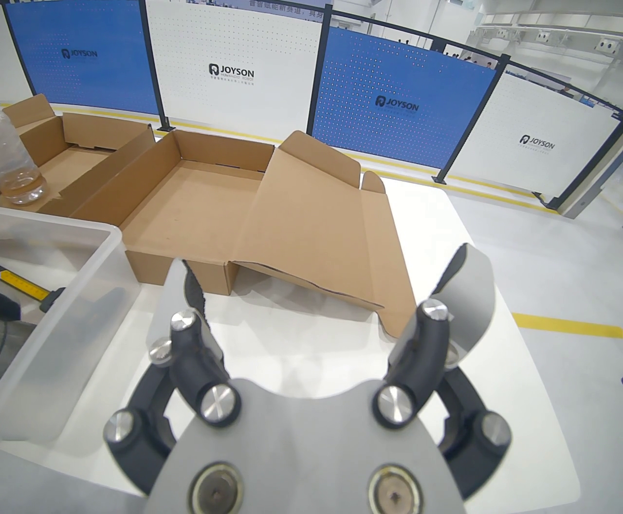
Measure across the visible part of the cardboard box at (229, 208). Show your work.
True size ≈ 48.3 cm
Edges: (107, 182), (399, 245)
Apparent size = √((399 - 107)² + (245 - 182)²) = 299 px
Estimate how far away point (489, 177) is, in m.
2.354
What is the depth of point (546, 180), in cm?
227.7
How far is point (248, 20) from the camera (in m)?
1.717
